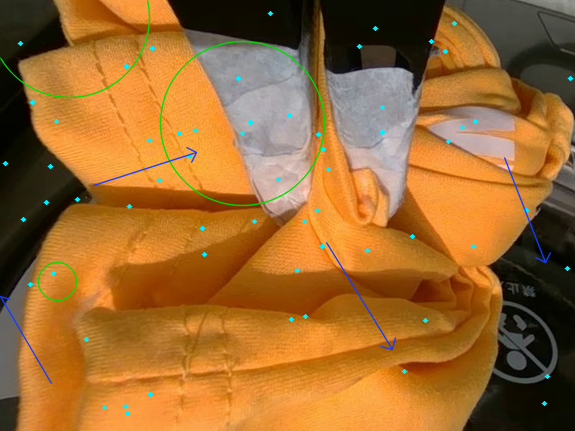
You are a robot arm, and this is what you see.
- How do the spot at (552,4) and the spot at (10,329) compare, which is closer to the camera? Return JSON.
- {"answer": "spot at (10,329)"}
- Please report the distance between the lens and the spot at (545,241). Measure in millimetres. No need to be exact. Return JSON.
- {"answer_mm": 361}
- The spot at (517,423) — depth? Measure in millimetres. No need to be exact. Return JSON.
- {"answer_mm": 264}
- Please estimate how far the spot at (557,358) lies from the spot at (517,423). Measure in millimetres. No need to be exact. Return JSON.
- {"answer_mm": 51}
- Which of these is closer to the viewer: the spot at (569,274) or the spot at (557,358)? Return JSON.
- {"answer": "spot at (557,358)"}
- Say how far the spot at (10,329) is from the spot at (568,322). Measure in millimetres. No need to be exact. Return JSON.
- {"answer_mm": 294}
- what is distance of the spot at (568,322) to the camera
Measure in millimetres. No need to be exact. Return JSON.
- {"answer_mm": 309}
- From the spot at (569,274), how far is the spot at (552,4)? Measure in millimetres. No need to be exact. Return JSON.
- {"answer_mm": 499}
